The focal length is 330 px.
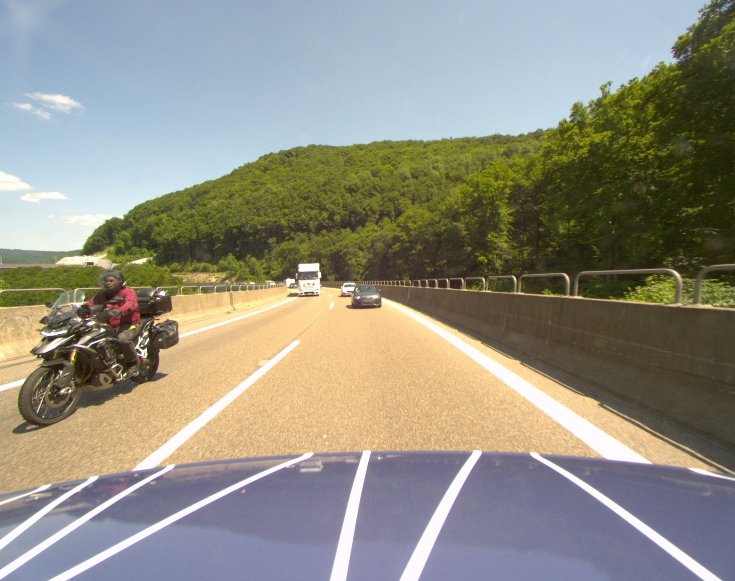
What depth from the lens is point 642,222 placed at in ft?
104

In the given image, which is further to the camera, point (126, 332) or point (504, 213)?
point (504, 213)

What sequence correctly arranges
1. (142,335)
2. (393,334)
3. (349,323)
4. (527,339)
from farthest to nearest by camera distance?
1. (349,323)
2. (393,334)
3. (527,339)
4. (142,335)

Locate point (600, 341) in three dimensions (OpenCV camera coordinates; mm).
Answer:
(3153, 693, 4447)

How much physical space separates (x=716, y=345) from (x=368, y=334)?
25.8 ft

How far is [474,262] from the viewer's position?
7999cm

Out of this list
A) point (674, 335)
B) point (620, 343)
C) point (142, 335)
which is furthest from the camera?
point (142, 335)

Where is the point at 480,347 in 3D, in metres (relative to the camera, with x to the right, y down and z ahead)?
(2.63, 1.34, 7.65)

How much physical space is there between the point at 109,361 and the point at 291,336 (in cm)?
637

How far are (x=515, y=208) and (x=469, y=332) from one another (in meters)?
72.1

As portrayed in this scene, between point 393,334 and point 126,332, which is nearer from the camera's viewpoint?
point 126,332

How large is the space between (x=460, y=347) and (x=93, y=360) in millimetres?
6762

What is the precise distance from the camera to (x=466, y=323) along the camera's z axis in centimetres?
1000

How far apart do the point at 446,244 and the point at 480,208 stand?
1108 cm

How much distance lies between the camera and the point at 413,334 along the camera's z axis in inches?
392

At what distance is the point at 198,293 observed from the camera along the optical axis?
1629 cm

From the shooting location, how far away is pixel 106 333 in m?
4.36

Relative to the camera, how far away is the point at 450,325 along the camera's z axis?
1126 centimetres

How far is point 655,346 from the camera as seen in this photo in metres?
3.61

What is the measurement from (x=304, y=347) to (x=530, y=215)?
78161 millimetres

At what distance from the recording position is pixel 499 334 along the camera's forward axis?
7655mm

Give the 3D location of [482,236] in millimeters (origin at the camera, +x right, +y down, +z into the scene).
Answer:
(25517, -11972, 72611)

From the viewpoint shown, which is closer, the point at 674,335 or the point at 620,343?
the point at 674,335
